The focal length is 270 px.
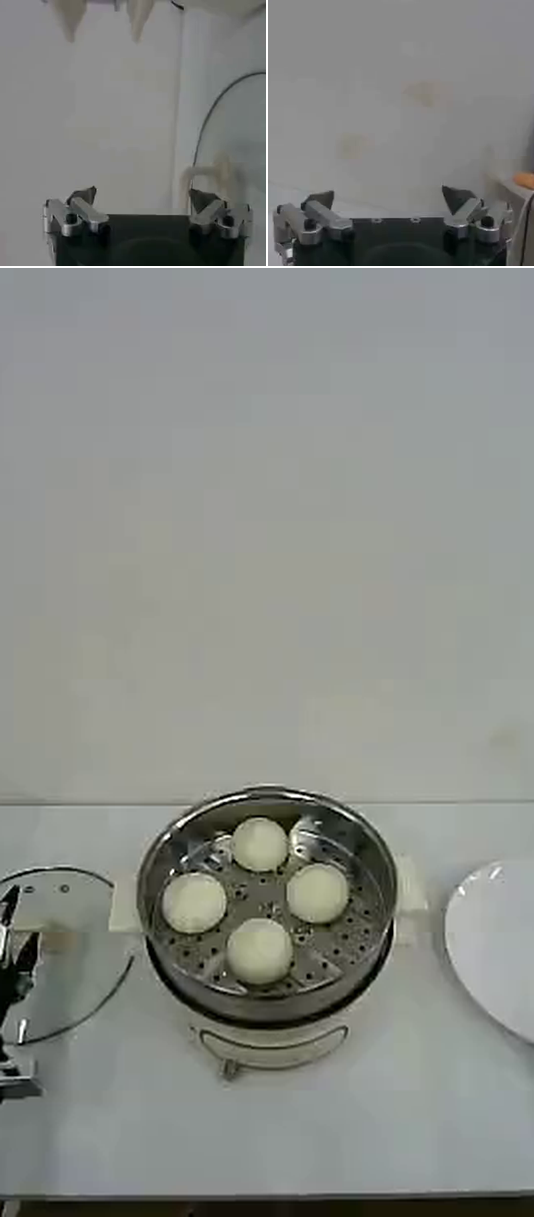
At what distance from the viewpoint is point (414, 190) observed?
0.719 metres

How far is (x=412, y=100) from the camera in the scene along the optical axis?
685 millimetres

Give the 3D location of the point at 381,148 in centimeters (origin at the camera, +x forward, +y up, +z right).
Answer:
(69.1, -4.1, -5.2)

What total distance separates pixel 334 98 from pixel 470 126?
361mm

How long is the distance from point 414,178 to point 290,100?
14.88 inches

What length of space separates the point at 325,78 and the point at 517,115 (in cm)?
50.8

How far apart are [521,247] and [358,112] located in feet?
1.506

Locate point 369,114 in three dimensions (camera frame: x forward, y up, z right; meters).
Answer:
(0.674, 0.047, -0.082)

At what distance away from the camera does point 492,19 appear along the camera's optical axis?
0.688 meters

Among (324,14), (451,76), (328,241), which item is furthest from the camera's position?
(451,76)

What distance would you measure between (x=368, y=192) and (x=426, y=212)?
0.552 feet

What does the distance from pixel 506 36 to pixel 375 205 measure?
55.1 cm

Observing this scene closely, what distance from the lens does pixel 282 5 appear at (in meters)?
0.610

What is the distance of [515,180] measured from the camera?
66.0cm

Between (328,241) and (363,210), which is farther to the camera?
(363,210)

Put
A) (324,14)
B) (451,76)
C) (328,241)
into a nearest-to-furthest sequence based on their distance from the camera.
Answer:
(328,241) → (324,14) → (451,76)

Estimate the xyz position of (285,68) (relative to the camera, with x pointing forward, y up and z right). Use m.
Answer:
(0.629, 0.160, -0.285)

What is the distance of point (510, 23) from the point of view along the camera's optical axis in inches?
27.40

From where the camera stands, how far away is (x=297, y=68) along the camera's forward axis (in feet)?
2.078

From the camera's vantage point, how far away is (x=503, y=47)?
27.62 inches

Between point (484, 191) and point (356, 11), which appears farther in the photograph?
point (484, 191)

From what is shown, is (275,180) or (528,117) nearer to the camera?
(275,180)

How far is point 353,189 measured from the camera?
696mm
